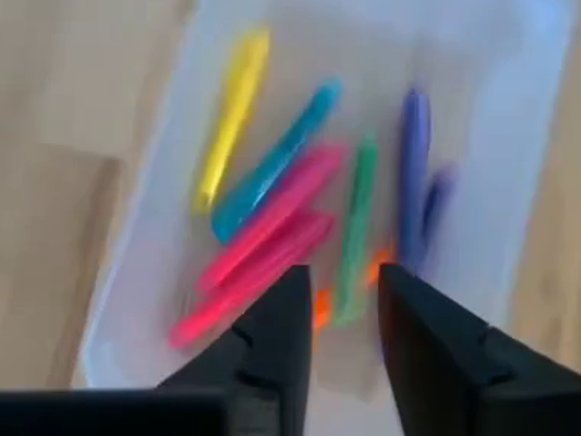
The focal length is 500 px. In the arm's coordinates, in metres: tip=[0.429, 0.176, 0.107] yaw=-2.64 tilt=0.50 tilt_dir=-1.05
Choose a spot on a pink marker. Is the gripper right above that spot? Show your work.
Pink marker: at (304, 234)
Where the gripper would land: (327, 277)
Error right in the image ~ -0.009 m
Error up in the image ~ 0.019 m
Image right, in the arm's axes = (cos(yaw), sin(yaw)) = (cos(-2.64), sin(-2.64)) = (-0.877, -0.481)
Image up, in the arm's axes = (-sin(yaw), cos(yaw)) = (0.481, -0.877)
Move = error right * image right + error up * image up = -0.009 * (-0.877, -0.481) + 0.019 * (0.481, -0.877) = (0.017, -0.012) m
New position = tip + move = (0.429, 0.176) + (0.017, -0.012) = (0.446, 0.164) m
Length of the move = sqrt(0.017**2 + (-0.012)**2) = 0.021 m
Lined up (within 0.02 m)? 0.021 >= 0.02, so no
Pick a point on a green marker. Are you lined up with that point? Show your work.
Green marker: at (348, 296)
Where the gripper would land: (327, 277)
Error right in the image ~ 0.010 m
Error up in the image ~ -0.008 m
Image right, in the arm's axes = (cos(yaw), sin(yaw)) = (cos(-2.64), sin(-2.64)) = (-0.877, -0.481)
Image up, in the arm's axes = (-sin(yaw), cos(yaw)) = (0.481, -0.877)
Move = error right * image right + error up * image up = 0.010 * (-0.877, -0.481) + (-0.008) * (0.481, -0.877) = (-0.013, 0.002) m
New position = tip + move = (0.429, 0.176) + (-0.013, 0.002) = (0.416, 0.178) m
Length of the move = sqrt((-0.013)**2 + 0.002**2) = 0.013 m
Lined up (within 0.02 m)? 0.013 < 0.02, so yes
